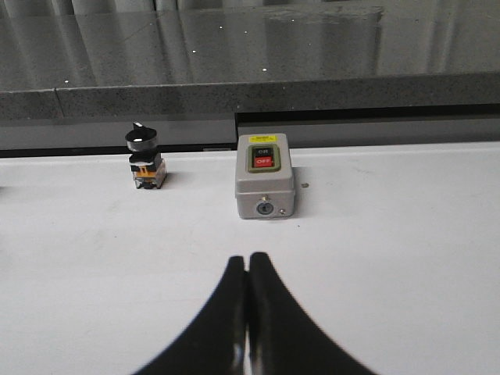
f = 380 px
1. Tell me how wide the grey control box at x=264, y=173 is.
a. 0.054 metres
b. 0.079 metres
a
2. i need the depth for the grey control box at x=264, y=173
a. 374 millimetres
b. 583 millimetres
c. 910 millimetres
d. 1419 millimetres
a
